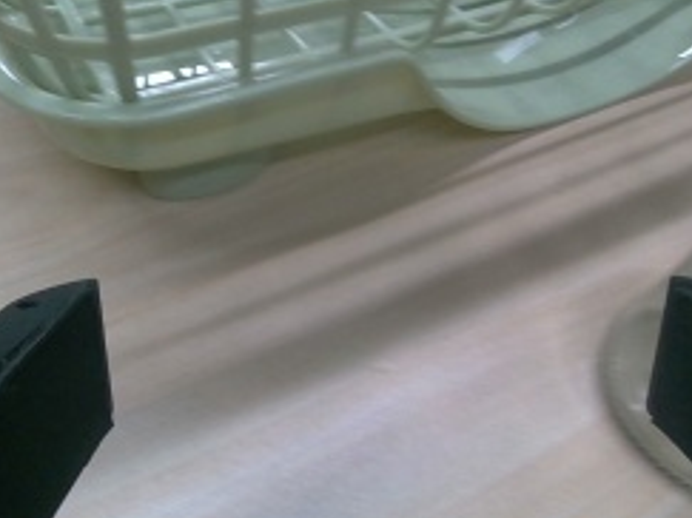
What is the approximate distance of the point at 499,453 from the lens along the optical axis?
0.513ft

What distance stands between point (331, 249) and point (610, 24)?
171mm

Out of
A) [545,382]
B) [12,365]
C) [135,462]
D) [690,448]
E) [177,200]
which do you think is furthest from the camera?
[177,200]

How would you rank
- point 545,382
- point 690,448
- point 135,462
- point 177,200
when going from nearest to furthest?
point 690,448, point 135,462, point 545,382, point 177,200

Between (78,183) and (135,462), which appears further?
(78,183)

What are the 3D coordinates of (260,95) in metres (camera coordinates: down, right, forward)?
(-0.043, -0.022, 0.161)

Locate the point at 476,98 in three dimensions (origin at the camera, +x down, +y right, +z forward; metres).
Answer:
(-0.059, 0.048, 0.230)

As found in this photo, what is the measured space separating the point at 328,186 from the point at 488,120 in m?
0.063

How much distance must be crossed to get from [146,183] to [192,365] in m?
0.067

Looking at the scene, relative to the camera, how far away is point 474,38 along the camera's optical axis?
0.831 feet

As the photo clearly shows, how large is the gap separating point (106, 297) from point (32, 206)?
0.149 ft

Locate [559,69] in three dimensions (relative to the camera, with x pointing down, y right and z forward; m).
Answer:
(-0.077, 0.086, 0.254)

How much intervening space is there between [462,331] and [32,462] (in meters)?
0.127

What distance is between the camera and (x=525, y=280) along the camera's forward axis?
19.2 centimetres

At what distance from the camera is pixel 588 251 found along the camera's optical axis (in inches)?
7.95

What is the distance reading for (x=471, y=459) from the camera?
155 mm

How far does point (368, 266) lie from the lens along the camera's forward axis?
7.47 inches

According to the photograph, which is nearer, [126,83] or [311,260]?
[126,83]

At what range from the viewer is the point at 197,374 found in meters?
0.162

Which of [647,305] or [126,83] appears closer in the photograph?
[126,83]

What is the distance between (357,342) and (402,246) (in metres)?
0.039

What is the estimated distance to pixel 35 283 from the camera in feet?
0.571

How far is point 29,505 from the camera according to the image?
72 millimetres
